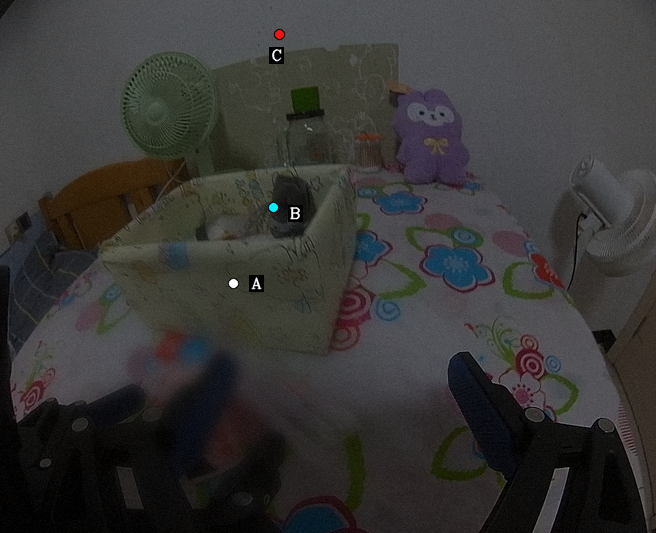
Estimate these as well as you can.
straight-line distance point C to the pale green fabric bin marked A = 60.6 cm
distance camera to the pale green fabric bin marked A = 17.6 cm
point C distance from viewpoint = 47.2 cm
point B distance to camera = 24.5 cm
